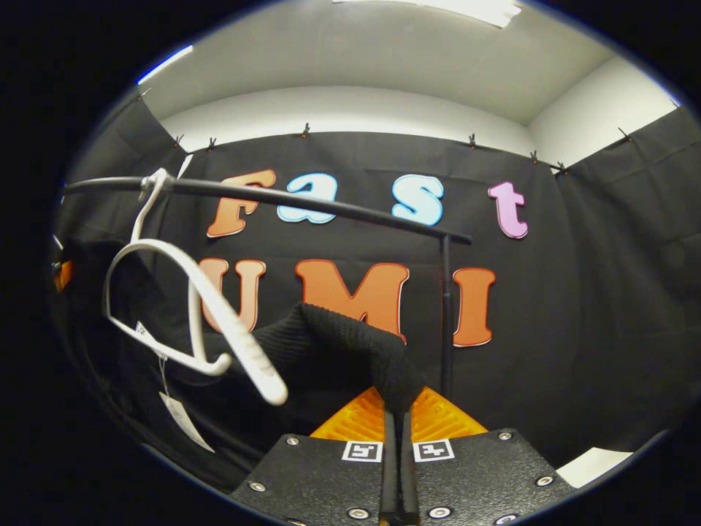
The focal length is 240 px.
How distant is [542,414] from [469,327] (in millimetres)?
674

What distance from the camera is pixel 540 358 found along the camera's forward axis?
0.62 meters

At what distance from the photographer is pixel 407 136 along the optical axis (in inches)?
36.78

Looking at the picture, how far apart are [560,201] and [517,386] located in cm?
99.0

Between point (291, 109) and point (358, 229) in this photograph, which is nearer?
point (358, 229)

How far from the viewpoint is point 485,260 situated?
0.74 m

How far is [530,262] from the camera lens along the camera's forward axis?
0.72 meters

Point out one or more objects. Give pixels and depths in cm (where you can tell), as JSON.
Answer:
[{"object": "rail", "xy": [304, 200], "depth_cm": 25.6}, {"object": "white hanger", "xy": [195, 307]}, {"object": "paper tag", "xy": [179, 421]}]

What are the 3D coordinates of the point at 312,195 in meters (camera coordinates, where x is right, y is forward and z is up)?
(-0.156, 0.888, 0.301)

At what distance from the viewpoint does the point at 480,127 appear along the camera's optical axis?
1.39 m

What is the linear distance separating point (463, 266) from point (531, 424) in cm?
90.4

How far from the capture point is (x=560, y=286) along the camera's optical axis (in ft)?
2.21

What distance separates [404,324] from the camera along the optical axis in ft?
2.26

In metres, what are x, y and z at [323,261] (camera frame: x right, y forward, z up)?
(-0.089, 0.771, 0.004)

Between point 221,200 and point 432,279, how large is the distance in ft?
3.09

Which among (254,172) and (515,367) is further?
(254,172)

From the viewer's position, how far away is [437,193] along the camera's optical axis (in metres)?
0.83

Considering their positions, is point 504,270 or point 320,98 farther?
point 320,98
